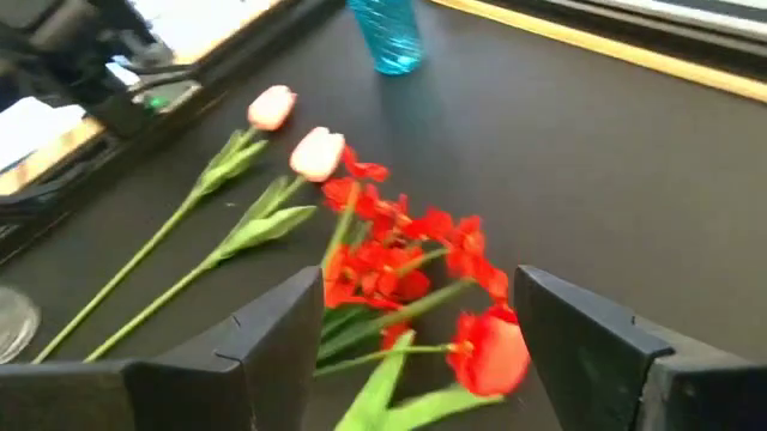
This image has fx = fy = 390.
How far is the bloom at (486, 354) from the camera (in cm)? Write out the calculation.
Real size ≈ 3.9 cm
Edge pixels: (474, 316), (500, 394)
Apparent size = √((500 - 474)² + (394 - 316)²) = 82 px
Depth = focal length × real size / apparent size = 390 × 3.9 / 82 = 18.5 cm
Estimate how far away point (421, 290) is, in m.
0.238
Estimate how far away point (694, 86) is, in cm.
27.3
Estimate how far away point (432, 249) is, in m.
0.253
